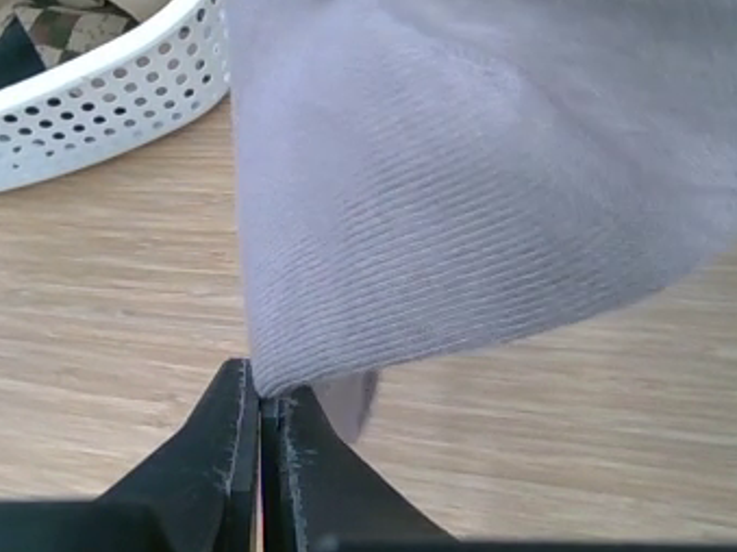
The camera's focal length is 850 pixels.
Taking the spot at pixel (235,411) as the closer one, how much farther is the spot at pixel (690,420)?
approx. 0.205 m

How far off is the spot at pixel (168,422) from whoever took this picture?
approx. 0.367 m

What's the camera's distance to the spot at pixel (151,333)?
approx. 0.392 m

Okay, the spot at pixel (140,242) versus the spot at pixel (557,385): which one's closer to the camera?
the spot at pixel (557,385)

